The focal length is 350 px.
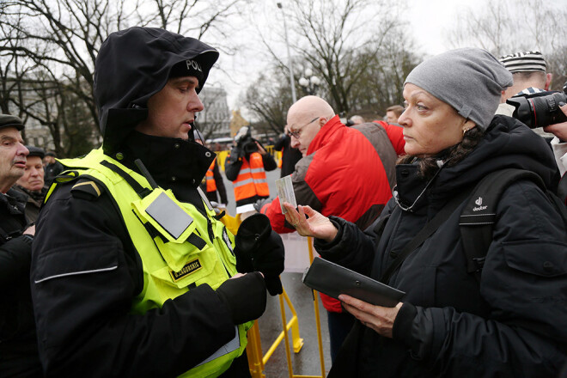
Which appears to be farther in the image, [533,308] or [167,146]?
[167,146]

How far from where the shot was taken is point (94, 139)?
28.7 meters

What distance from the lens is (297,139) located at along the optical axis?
3.15 m

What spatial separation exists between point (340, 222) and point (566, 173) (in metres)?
1.14

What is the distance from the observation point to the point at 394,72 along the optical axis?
32.5 metres

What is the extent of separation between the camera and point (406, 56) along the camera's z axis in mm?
31609

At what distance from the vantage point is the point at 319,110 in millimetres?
2961

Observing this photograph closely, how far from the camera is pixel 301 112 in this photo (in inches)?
118

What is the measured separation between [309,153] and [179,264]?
5.84ft

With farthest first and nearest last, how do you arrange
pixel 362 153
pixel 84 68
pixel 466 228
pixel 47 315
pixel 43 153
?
pixel 84 68
pixel 43 153
pixel 362 153
pixel 466 228
pixel 47 315

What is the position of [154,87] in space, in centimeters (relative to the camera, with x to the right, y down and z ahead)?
(-54, -42, 147)

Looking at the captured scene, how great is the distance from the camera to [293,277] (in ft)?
18.3

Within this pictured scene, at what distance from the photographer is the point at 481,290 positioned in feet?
4.09

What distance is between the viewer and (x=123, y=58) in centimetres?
145

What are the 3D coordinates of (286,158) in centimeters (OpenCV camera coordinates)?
(5, -51, 589)

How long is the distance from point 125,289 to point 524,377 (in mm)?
1336

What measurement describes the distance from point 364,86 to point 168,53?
3428 cm

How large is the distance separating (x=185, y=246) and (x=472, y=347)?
108 centimetres

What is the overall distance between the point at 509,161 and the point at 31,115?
23475mm

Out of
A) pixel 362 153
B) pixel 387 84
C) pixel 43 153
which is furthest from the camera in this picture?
pixel 387 84

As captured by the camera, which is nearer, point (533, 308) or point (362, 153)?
point (533, 308)

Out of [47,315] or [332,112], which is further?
[332,112]

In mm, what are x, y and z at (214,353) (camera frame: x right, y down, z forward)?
(-271, 645, 1388)
